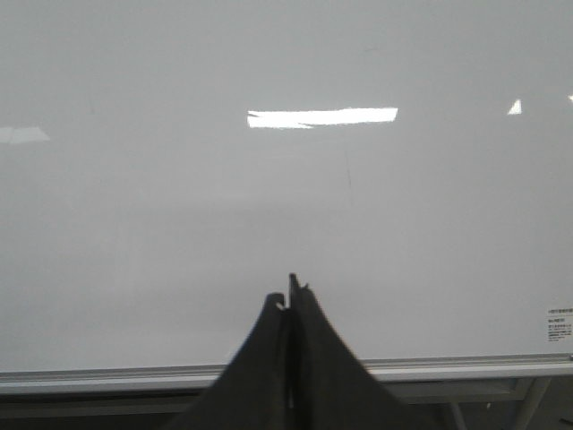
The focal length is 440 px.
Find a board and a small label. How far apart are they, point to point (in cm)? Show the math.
Board: at (286, 178), depth ≈ 34.6 cm
Small label: at (557, 322), depth ≈ 36.2 cm
Gap across the image ≈ 24.9 cm
Depth gap = 36.2 − 34.6 = 1.6 cm
Straight-line distance = √(gap across the image² + depth gap²) = √(24.9² + 1.6²) = 25.0 cm
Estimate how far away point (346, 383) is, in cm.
7.3
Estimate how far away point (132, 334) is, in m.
0.36
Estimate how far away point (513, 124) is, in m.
0.34
